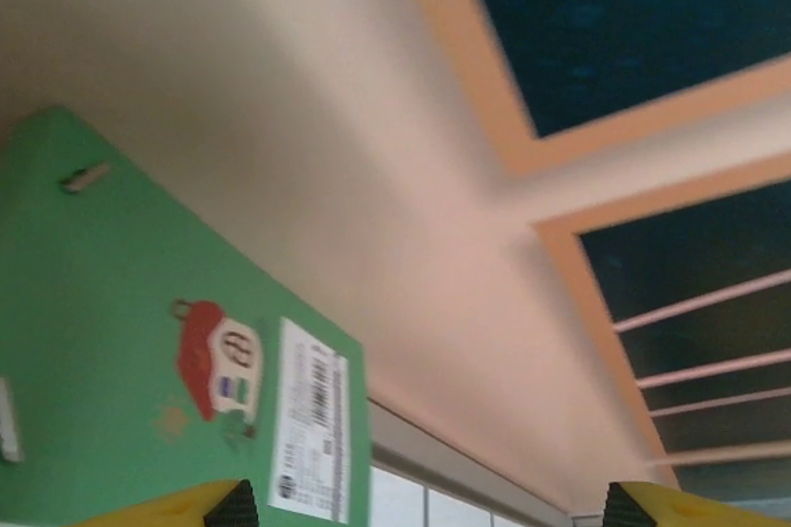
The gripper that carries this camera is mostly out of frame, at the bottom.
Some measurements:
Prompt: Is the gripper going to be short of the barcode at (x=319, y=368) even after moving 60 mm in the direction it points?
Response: yes

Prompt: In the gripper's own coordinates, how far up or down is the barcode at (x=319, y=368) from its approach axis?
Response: down 34 mm

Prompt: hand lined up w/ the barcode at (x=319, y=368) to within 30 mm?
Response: no

